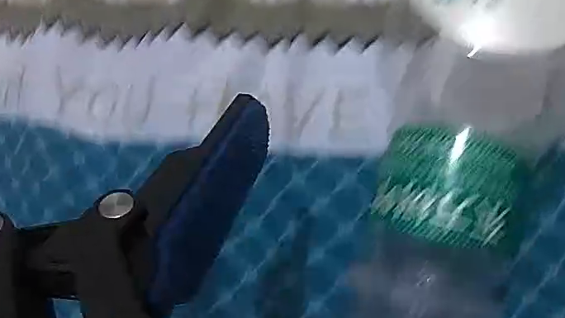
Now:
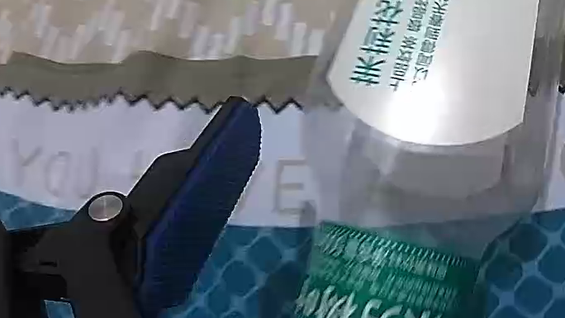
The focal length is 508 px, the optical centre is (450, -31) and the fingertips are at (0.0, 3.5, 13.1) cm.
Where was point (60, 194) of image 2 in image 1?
[107, 124]
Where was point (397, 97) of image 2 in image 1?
[476, 13]
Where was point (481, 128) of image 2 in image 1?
[550, 38]
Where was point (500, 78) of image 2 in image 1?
[561, 1]
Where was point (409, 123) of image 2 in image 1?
[489, 29]
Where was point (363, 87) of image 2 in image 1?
[444, 5]
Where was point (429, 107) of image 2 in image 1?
[505, 20]
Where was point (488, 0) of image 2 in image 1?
out of view
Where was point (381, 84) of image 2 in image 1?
[461, 3]
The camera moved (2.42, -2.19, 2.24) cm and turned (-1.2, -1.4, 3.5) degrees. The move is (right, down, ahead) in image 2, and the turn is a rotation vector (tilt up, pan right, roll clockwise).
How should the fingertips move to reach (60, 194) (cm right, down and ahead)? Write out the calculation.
Same point in image 1: (107, 124)
Lens distortion: too large to triangulate
Depth by eye ≈ 13.4 cm
Right of the camera ≈ -14.6 cm
Down from the camera ≈ 8.4 cm
Offset = (right, down, depth) - fingertips = (-14.6, 8.4, 13.4) - (0.0, 3.5, 13.1) = (-14.6, 4.9, 0.3) cm
Between the fingers? no
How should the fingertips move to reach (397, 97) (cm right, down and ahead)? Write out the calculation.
Same point in image 1: (476, 13)
Lens distortion: small
Without the rotation = (476, 13) rotated by (1.2, 1.4, -3.5) degrees = (491, 0)
Parallax in y = 0 - 97 = -97 px
Pixels from centre = 0 - (-31) = 31 px
Depth = (focal length · move down - pixels from centre · move ahead) / parallax = (508 · (-2.19) - 31 · 2.24) / (-97) = (-1112.52 - 69.44) / (-97) = -1181.96 / (-97) = 12.2 cm
Right of the camera = (x - centre x) · depth / focal length = (397 - 450) · 12.2 / 508 = -1.3 cm
Down from the camera = (y - centre y) · depth / focal length = (97 - (-31)) · 12.2 / 508 = 3.1 cm
Offset = (right, down, depth) - fingertips = (-1.3, 3.1, 12.2) - (0.0, 3.5, 13.1) = (-1.3, -0.4, -0.9) cm
Between the fingers? yes
